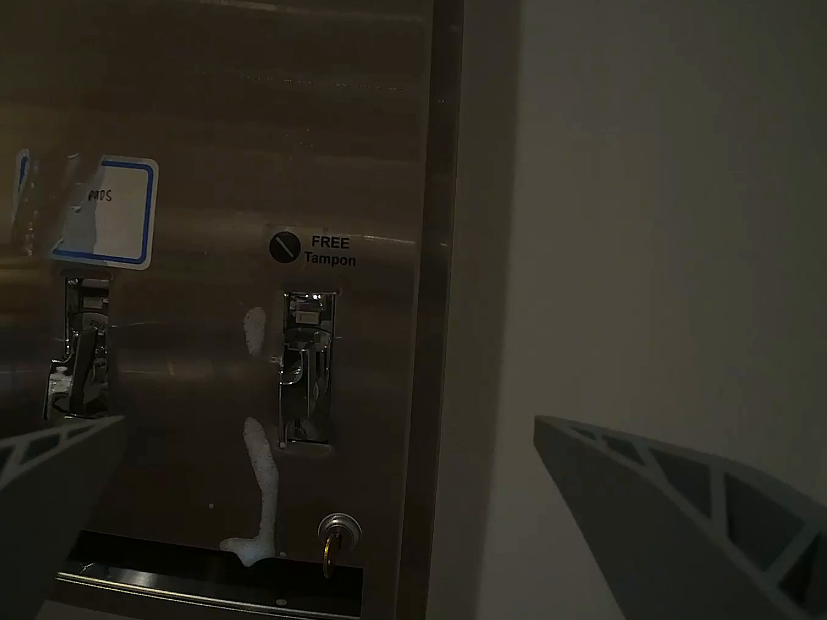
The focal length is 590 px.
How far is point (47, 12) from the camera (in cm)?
31.2
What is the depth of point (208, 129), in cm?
30.6
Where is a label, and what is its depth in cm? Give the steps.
Position in the image: (111, 214)
Edge pixels: (100, 264), (112, 156)
Span in pixels = √((112 - 100)² + (264 - 156)²) = 109 px
Real span ≈ 5.9 cm
Distance from the camera = focal length × real span / span in pixels = 590 × 5.9 / 109 = 31.9 cm
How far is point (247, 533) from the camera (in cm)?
31.9
